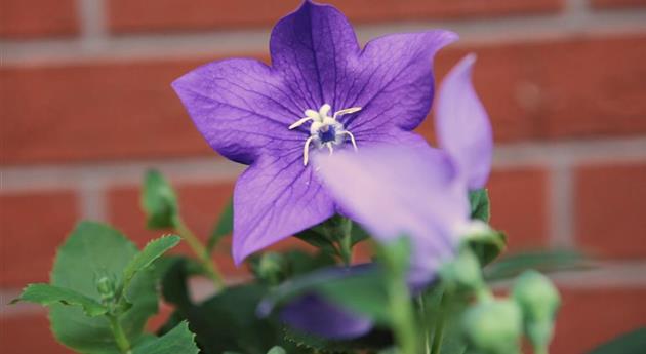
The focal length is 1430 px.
Teleop here, how wide is the purple petal seen at (401, 199) so I can set the jaws?
about 2.2 cm
How long does the five-petaled purple flower seen at (408, 199) measure from end to end?
about 6.7 cm
How big is the round green bud seen at (536, 306) along its longest side?
about 1.6 cm
Which is farther out, the brick seen at (520, 206) or the round green bud seen at (536, 306)?
the brick
